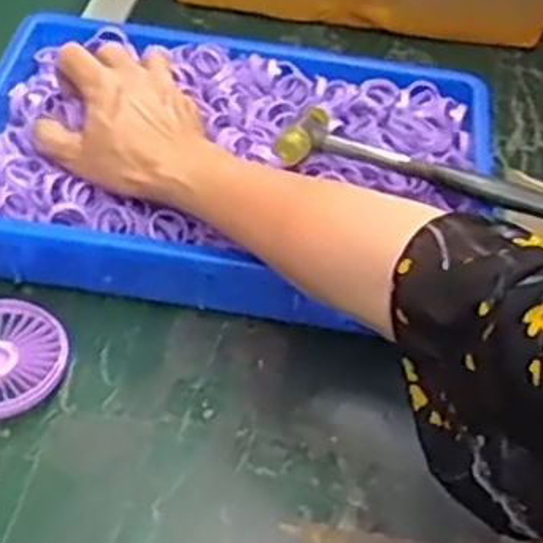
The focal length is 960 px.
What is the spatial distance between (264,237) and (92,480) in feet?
0.558

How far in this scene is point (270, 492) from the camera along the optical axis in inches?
22.00

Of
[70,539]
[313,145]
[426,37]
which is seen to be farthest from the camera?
[426,37]

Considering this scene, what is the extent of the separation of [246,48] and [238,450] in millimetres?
326

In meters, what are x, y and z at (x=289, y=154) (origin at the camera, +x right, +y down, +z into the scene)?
(0.012, -0.080, 0.656)

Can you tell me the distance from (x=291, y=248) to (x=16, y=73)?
12.07 inches

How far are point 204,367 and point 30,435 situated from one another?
0.114 meters

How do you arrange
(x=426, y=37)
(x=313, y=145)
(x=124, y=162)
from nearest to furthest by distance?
(x=124, y=162)
(x=313, y=145)
(x=426, y=37)

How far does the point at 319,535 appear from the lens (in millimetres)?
546

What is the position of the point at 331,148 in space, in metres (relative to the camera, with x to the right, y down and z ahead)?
(0.042, -0.087, 0.681)

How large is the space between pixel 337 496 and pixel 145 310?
0.573 ft

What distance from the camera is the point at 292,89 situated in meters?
0.738

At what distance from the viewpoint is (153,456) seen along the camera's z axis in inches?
22.31

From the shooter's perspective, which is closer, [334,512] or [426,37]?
[334,512]

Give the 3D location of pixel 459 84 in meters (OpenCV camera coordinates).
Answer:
(0.146, -0.145, 0.749)

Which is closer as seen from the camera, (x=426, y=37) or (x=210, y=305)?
(x=210, y=305)

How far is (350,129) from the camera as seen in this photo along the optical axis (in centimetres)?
72.6

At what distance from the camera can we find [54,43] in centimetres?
74.1

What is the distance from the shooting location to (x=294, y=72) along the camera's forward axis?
2.435 feet

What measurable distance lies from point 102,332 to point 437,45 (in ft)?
1.482

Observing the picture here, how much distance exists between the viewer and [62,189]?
0.624 metres

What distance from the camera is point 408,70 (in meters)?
0.760

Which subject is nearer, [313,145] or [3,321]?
[3,321]
